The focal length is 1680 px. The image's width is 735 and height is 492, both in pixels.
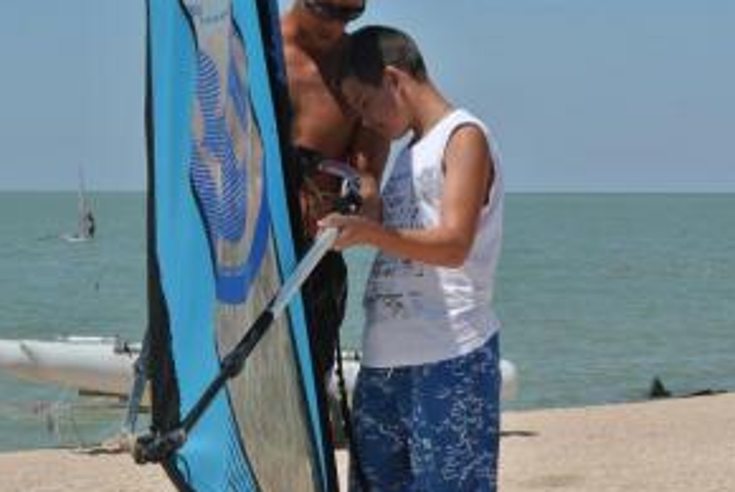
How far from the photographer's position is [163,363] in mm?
3765

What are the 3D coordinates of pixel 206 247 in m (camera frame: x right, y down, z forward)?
(-0.35, 0.00, 3.71)

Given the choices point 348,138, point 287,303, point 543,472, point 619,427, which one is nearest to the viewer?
point 287,303

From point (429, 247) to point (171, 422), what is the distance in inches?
27.0

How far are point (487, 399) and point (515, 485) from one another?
15.2 feet

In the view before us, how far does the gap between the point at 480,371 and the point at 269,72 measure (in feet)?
3.06

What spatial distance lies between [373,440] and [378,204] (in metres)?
0.58

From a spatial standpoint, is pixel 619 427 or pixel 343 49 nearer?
pixel 343 49

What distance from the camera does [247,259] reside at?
3634mm

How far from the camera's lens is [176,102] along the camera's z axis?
3.74 m

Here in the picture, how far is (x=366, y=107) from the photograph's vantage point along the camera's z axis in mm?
3899

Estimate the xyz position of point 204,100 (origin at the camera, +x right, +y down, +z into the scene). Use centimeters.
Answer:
(-35, -31, 366)

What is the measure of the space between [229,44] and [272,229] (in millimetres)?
396

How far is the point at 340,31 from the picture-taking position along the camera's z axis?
4098 millimetres

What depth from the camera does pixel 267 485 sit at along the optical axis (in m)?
3.65

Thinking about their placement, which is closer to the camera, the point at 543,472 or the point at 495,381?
the point at 495,381

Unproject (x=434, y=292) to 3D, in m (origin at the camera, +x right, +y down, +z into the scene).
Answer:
(0.16, 0.11, 3.91)

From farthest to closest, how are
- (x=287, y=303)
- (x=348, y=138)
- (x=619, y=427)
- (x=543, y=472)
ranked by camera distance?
(x=619, y=427) → (x=543, y=472) → (x=348, y=138) → (x=287, y=303)

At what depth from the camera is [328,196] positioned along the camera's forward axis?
400 cm

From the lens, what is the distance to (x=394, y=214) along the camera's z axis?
399 centimetres

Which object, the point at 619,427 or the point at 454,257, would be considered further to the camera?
the point at 619,427

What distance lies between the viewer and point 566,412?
14229 millimetres

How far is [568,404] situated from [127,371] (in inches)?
312
